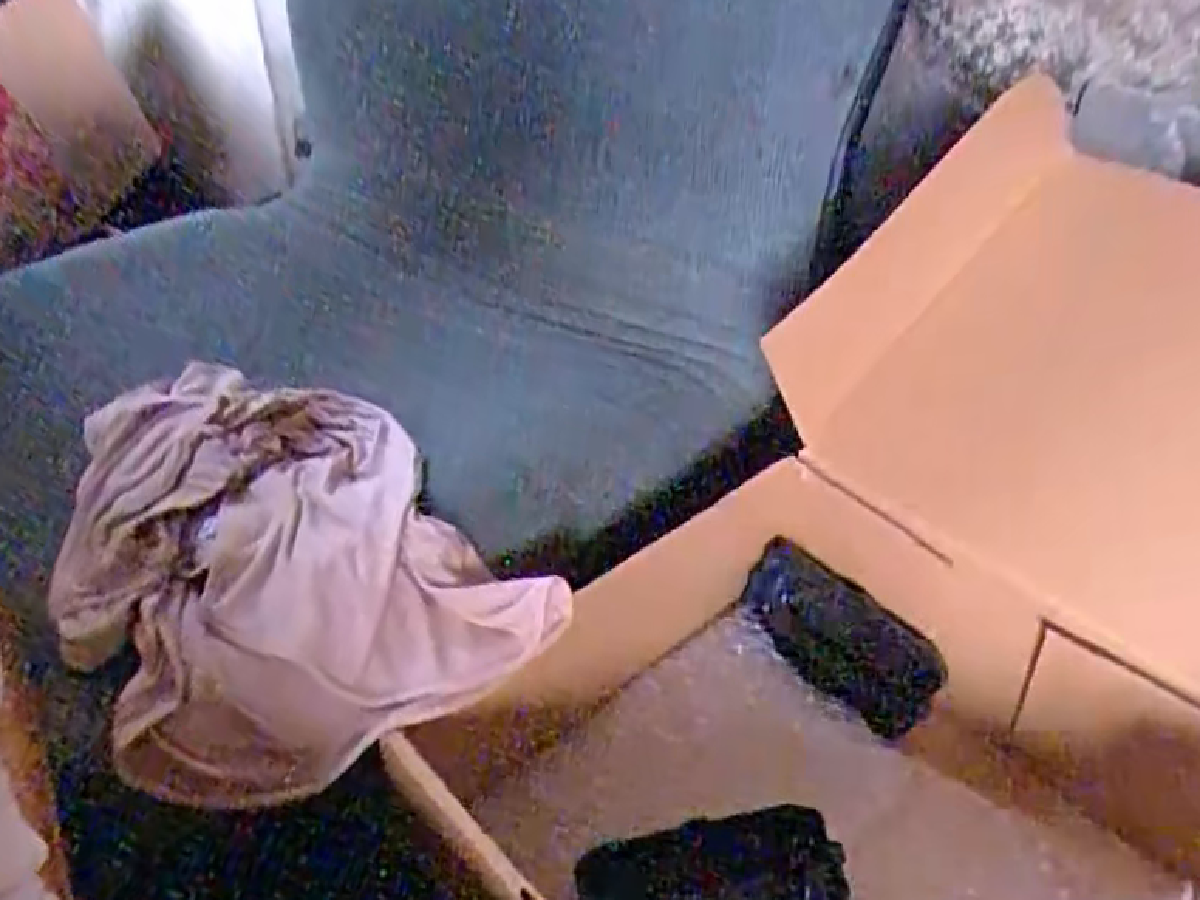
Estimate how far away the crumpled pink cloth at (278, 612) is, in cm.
47.7
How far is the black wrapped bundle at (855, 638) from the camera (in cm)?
53.0
